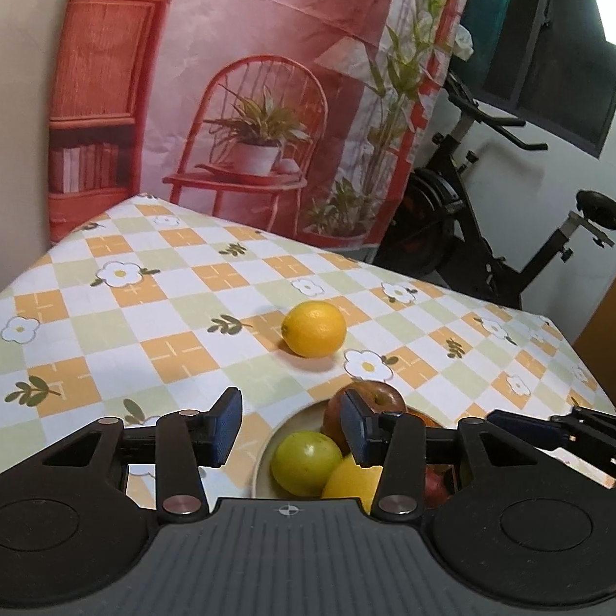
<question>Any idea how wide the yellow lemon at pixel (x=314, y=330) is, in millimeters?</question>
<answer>65 millimeters</answer>
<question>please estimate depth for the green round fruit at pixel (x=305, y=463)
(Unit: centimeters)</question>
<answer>21.8 centimeters</answer>
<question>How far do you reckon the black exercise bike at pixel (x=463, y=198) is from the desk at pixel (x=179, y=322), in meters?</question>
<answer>1.302 meters</answer>
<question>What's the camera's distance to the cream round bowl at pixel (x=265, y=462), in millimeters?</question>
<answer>231 millimeters</answer>
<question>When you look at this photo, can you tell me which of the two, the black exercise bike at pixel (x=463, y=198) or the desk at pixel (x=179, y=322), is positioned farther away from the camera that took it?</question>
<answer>The black exercise bike</answer>
